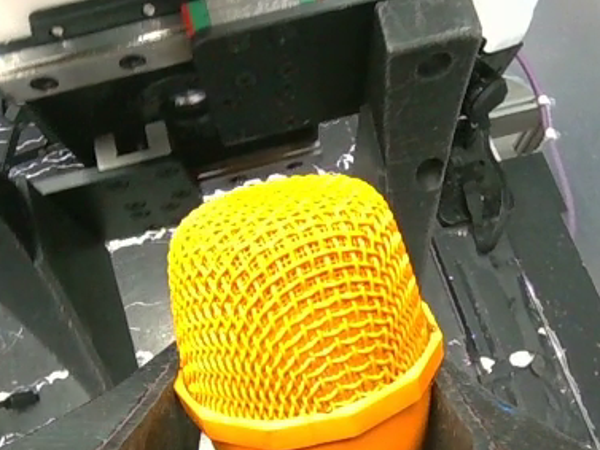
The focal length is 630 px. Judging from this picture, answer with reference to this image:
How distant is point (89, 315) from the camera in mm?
178

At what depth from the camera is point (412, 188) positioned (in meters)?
0.17

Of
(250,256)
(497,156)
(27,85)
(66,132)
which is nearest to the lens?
(250,256)

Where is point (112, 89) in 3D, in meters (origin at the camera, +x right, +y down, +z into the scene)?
(-0.046, -0.033, 0.158)

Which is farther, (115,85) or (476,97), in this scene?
(476,97)

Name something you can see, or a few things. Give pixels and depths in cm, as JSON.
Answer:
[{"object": "orange microphone", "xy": [292, 269], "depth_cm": 10.0}]

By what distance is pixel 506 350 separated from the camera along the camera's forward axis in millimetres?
510

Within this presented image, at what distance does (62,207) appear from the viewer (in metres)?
0.18

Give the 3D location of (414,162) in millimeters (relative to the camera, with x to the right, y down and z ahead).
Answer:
(29, -15, 159)

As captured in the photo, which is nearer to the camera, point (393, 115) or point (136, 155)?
point (393, 115)

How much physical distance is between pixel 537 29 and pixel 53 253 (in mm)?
611

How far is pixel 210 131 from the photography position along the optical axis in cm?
18.2

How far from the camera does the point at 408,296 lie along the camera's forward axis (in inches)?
4.46

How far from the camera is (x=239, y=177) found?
0.21 metres

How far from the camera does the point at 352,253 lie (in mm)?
104

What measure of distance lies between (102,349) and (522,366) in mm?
412

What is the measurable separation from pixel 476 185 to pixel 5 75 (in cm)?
47.5

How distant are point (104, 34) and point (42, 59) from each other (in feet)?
0.05
